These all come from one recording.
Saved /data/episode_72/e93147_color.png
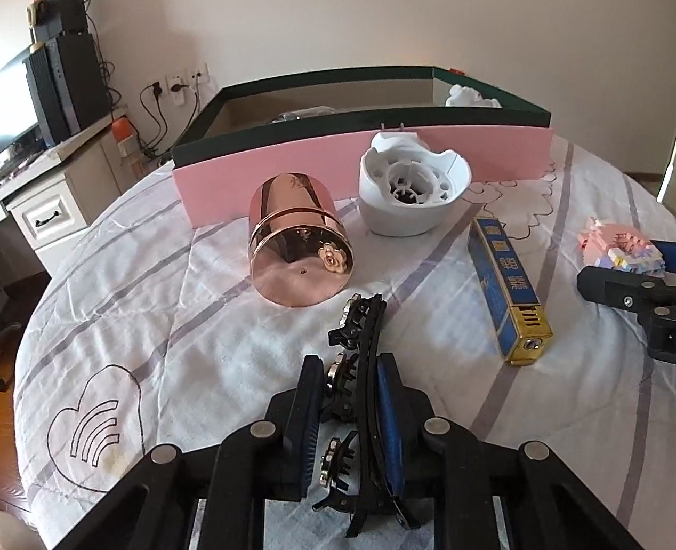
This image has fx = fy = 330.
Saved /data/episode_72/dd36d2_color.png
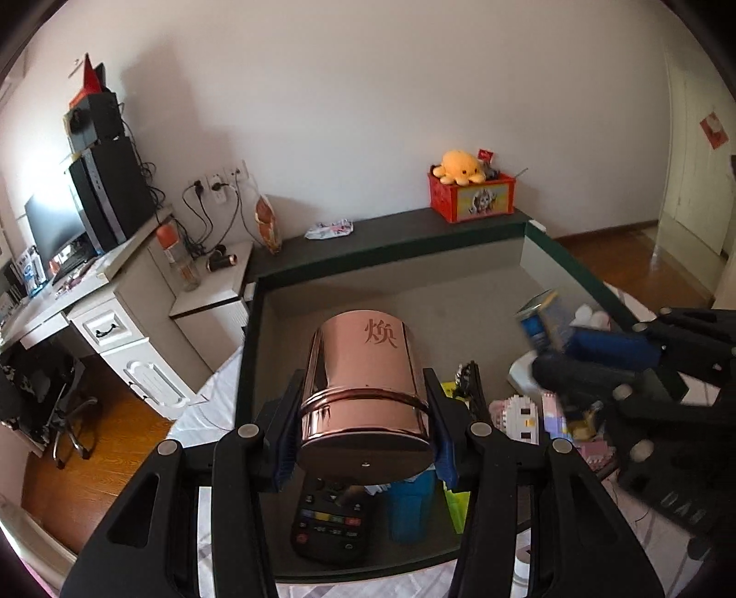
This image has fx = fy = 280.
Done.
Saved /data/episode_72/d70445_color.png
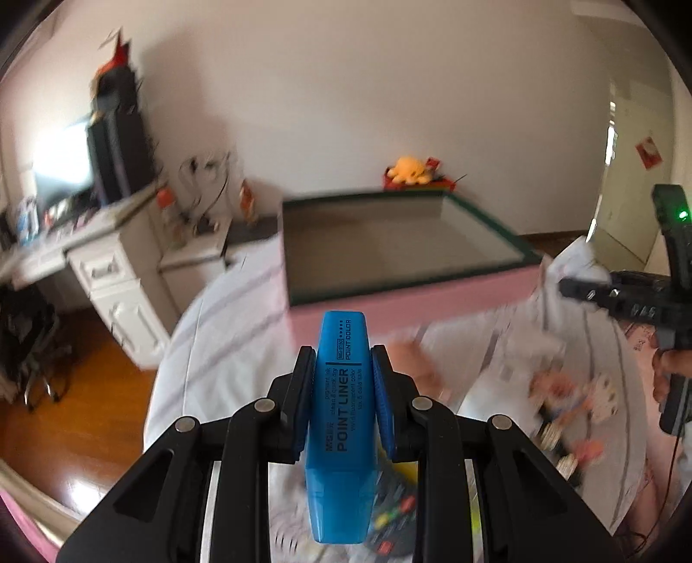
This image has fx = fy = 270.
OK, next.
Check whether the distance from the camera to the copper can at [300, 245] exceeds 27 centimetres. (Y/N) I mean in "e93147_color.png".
N
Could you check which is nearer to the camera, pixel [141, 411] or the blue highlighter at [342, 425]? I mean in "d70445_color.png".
The blue highlighter at [342, 425]
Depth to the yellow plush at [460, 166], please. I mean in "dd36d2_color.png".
Approximately 92.0 centimetres
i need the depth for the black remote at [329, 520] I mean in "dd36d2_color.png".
Approximately 12.1 centimetres
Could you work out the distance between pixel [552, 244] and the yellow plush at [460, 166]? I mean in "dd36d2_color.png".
Approximately 85.4 centimetres
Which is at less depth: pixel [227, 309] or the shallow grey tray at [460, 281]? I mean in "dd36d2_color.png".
The shallow grey tray at [460, 281]
